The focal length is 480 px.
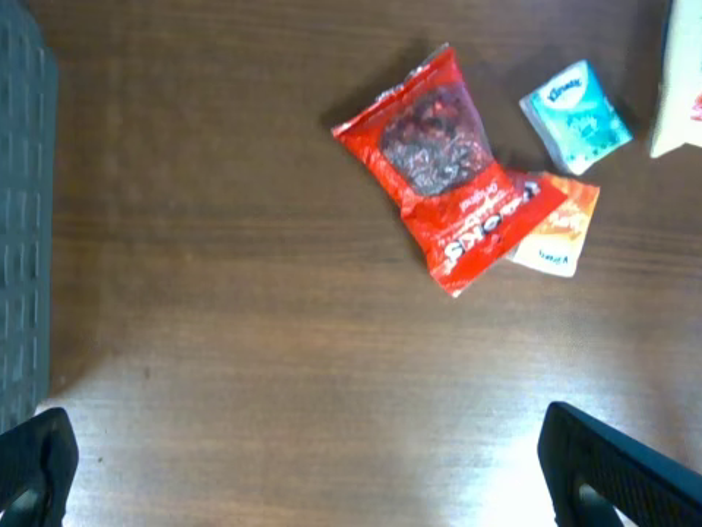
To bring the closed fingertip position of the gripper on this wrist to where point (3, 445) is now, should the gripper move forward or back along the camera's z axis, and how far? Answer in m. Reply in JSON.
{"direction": "back", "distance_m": 0.022}

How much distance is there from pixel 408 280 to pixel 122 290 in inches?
9.69

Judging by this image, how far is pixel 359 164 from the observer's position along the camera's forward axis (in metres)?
0.402

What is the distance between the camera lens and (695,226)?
431mm

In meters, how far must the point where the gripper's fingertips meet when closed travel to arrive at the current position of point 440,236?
0.304

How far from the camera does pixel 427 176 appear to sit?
0.376m

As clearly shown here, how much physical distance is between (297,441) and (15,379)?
229mm

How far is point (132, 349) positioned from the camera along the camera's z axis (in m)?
0.396

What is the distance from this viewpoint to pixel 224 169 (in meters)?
0.393

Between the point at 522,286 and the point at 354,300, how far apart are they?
146 mm

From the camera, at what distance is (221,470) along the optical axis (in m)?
0.411

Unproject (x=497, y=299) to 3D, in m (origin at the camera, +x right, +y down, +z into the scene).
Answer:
(0.126, 0.031, 0.421)

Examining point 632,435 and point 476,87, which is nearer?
point 476,87

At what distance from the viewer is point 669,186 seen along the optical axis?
1.401 feet

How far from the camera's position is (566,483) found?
87mm

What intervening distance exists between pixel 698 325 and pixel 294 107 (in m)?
0.399

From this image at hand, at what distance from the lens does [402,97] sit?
1.248 feet

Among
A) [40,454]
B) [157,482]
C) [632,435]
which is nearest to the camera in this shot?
[40,454]

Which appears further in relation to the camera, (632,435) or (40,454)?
(632,435)

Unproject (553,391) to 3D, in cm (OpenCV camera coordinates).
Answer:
(17.7, 11.3, 43.1)

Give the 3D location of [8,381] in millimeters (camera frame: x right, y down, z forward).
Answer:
(-248, 85, 321)

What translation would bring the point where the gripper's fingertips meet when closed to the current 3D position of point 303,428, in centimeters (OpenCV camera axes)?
(-3.4, 11.0, 32.0)

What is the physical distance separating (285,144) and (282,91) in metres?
0.043

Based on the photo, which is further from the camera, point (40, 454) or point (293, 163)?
point (293, 163)

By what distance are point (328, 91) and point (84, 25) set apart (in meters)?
0.210

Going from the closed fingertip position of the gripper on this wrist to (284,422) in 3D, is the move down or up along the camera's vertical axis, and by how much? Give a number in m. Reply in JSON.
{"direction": "down", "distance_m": 0.105}

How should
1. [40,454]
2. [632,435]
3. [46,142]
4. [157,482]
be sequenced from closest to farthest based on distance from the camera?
1. [40,454]
2. [46,142]
3. [157,482]
4. [632,435]
